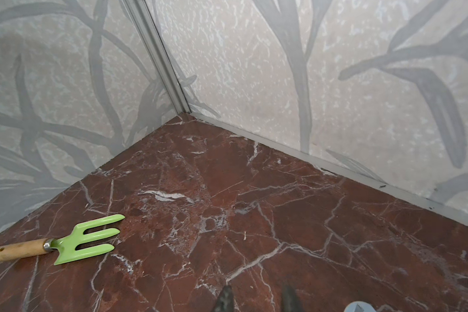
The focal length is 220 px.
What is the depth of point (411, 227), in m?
0.263
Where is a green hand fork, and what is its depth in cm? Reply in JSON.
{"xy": [40, 246], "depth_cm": 34.1}
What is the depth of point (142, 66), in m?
0.537
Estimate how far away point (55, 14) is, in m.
0.409
